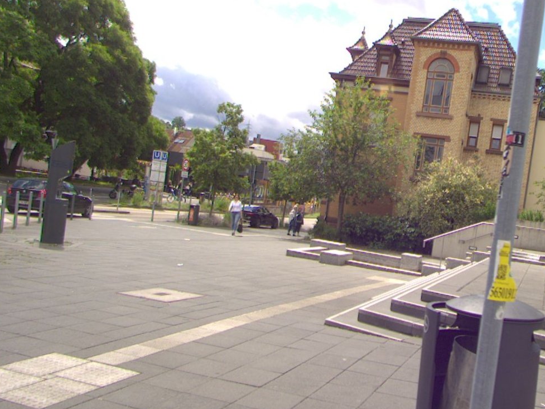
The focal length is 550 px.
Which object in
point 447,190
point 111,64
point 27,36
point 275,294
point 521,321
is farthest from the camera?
point 111,64

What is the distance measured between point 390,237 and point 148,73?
38835 millimetres

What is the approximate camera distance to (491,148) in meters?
27.9

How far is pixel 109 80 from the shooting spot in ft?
148

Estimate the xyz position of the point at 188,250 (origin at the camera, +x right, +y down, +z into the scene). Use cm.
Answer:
(-212, 119, 1512)

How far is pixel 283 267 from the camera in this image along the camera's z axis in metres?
13.4

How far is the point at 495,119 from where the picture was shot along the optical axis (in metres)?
27.8

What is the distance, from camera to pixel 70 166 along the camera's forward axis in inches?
524

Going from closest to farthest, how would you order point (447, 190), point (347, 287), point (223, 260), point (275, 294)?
point (275, 294)
point (347, 287)
point (223, 260)
point (447, 190)

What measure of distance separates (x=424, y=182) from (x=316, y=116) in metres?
6.41

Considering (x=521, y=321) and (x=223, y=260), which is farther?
(x=223, y=260)

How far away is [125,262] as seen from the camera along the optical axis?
11.3 metres

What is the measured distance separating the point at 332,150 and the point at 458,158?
6.46 m

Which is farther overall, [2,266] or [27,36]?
[27,36]

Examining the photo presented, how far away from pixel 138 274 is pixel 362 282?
188 inches

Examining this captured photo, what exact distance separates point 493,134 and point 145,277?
23393mm

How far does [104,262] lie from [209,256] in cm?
371

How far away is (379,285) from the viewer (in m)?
11.6

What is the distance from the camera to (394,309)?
6.80 metres

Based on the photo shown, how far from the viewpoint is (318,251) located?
1807cm

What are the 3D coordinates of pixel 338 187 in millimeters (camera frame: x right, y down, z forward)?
(3116, -783, 25651)

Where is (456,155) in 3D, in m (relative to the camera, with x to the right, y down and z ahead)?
(9.28, -2.43, 26.87)

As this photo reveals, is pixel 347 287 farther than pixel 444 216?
No
